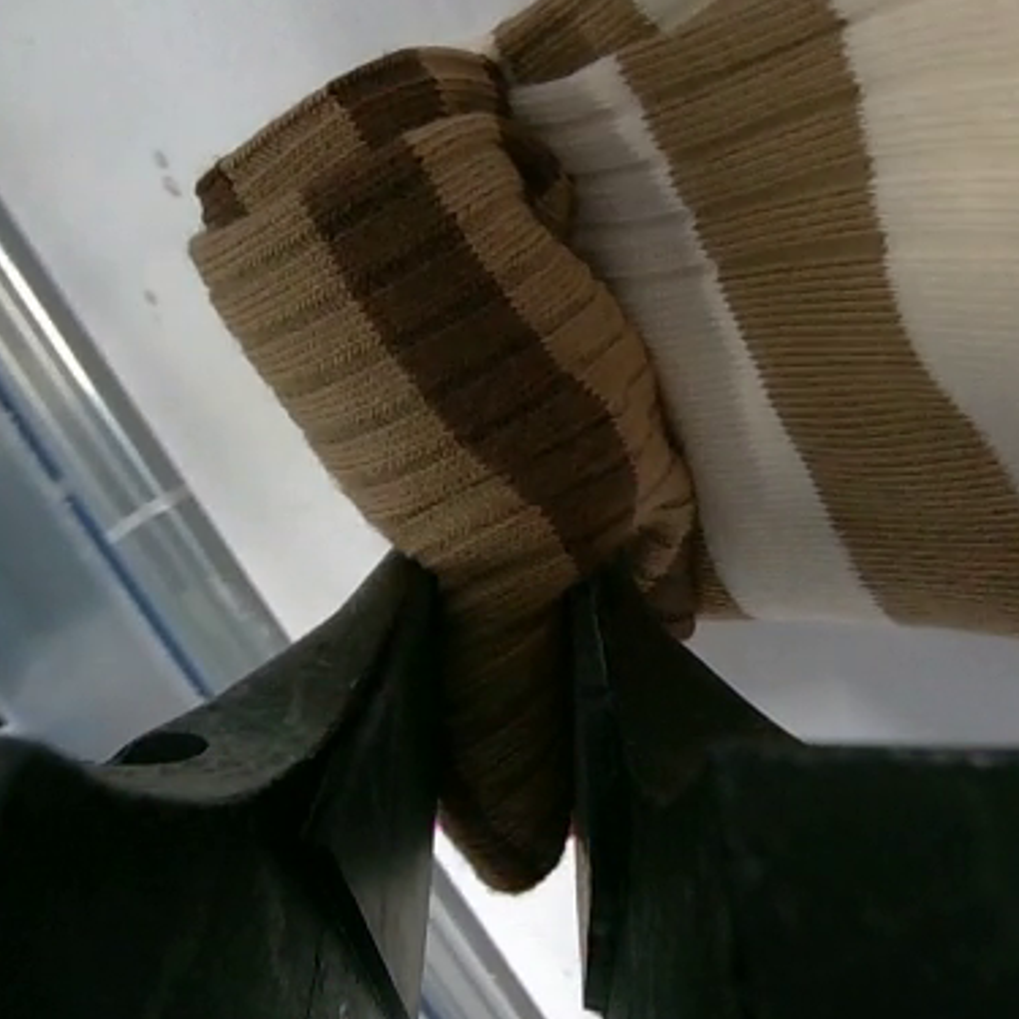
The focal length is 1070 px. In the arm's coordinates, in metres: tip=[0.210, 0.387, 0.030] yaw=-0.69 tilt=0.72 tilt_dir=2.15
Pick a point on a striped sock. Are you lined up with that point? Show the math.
Striped sock: at (966, 311)
Where the gripper would land, going straight down: (545, 520)
Error right in the image ≈ 0.049 m
Error up in the image ≈ 0.056 m
Image right, in the arm's axes = (cos(yaw), sin(yaw)) = (cos(-0.69), sin(-0.69)) = (0.771, -0.637)
Image up, in the arm's axes = (-sin(yaw), cos(yaw)) = (0.637, 0.771)
Move = error right × image right + error up × image up = 0.049 × (0.771, -0.637) + 0.056 × (0.637, 0.771) = (0.073, 0.012) m
New position = tip + move = (0.210, 0.387) + (0.073, 0.012) = (0.283, 0.399) m
Distance to move = √(0.073² + 0.012²) = 0.074 m
Lined up (within 0.02 m)? 0.074 ≥ 0.02, so no
